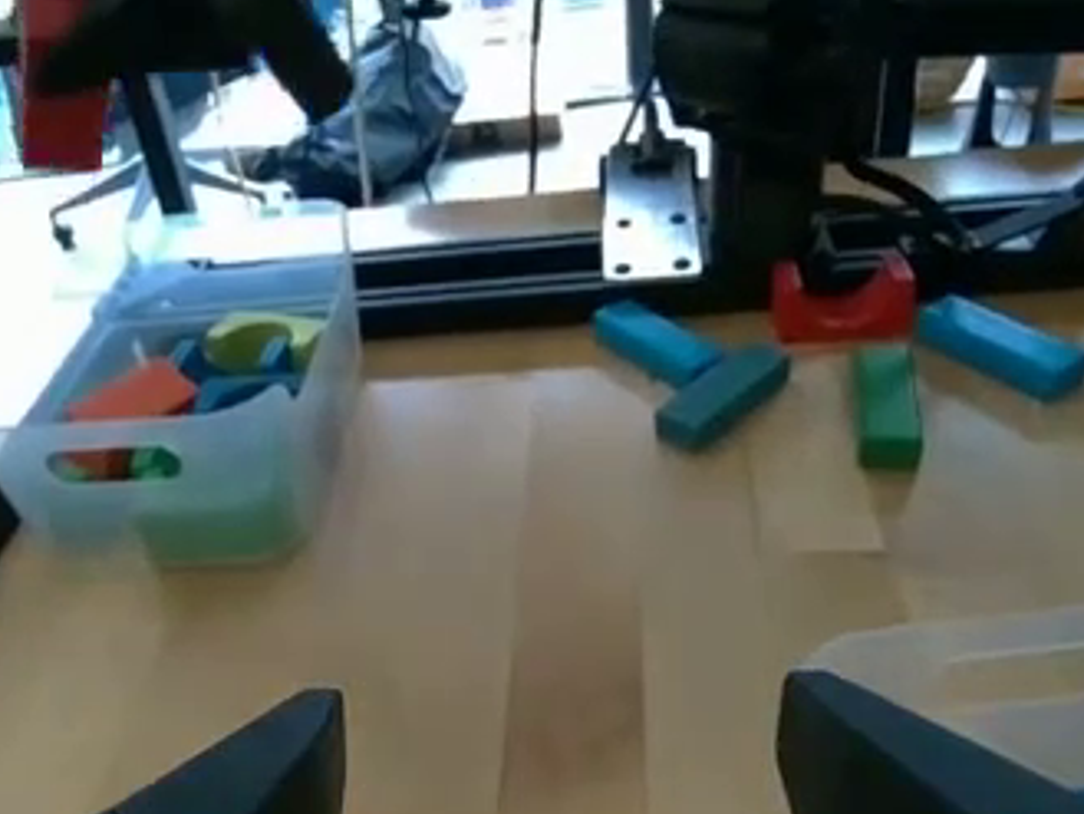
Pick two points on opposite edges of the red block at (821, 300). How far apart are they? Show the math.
Physical span ~ 6.5 cm
Edge pixels: (772, 304), (913, 295)
Apparent span = sqrt((913 - 772)**2 + (304 - 295)**2) = 141 px
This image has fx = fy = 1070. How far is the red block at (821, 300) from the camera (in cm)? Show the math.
Depth = focal length * physical span / apparent span = 1070 * 6.5 / 141 = 49.3 cm
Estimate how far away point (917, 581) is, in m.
0.393
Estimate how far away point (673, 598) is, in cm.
40.5
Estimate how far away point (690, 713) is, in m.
0.363
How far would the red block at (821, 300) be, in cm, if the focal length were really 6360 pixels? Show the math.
Depth = focal length * physical span / apparent span = 6360 * 6.5 / 141 = 293.2 cm
